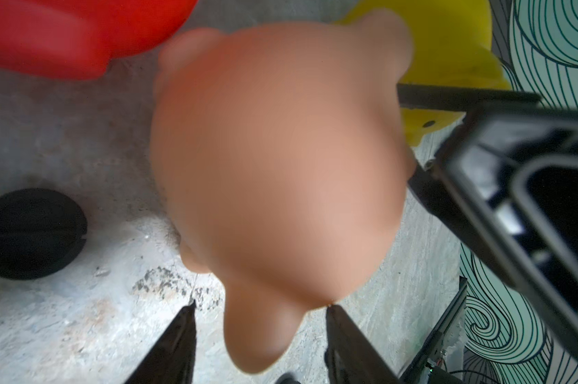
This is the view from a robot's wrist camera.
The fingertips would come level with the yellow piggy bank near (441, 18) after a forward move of 115 millimetres.
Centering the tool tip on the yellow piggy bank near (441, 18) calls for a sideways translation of 118 millimetres to the right.
